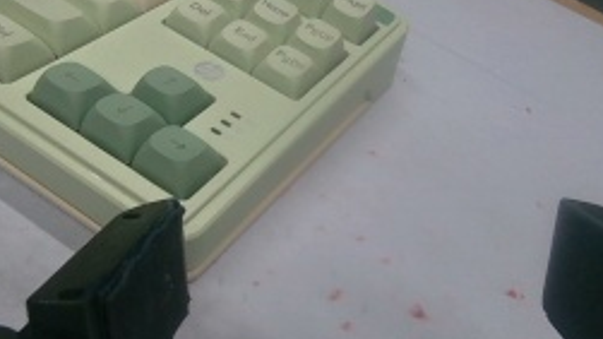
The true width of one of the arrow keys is 0.7 in.
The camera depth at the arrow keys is 5.7 in.
